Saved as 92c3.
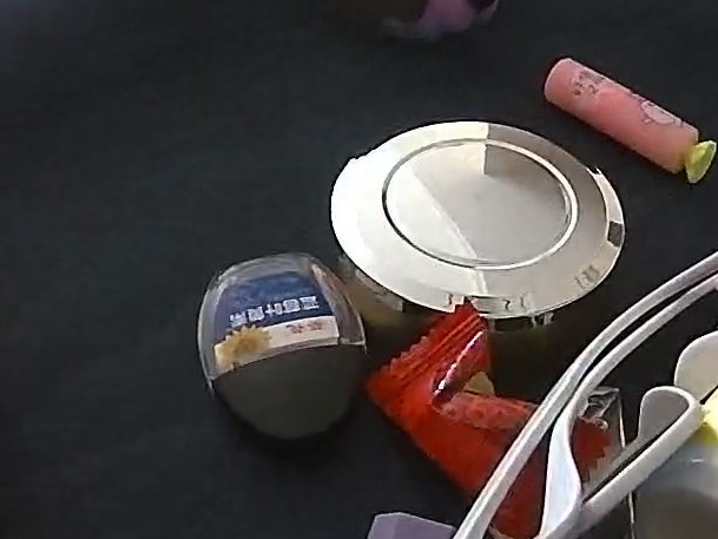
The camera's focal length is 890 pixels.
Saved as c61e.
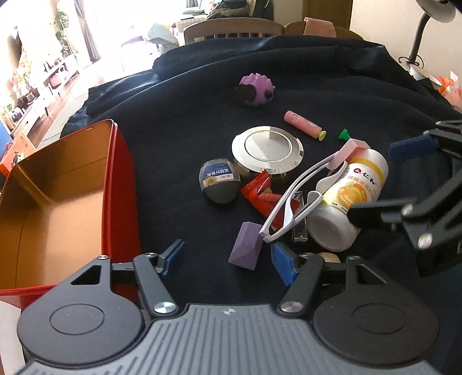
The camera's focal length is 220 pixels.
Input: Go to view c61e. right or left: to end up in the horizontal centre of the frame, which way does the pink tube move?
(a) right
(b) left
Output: b
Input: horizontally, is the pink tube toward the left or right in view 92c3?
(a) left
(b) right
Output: b
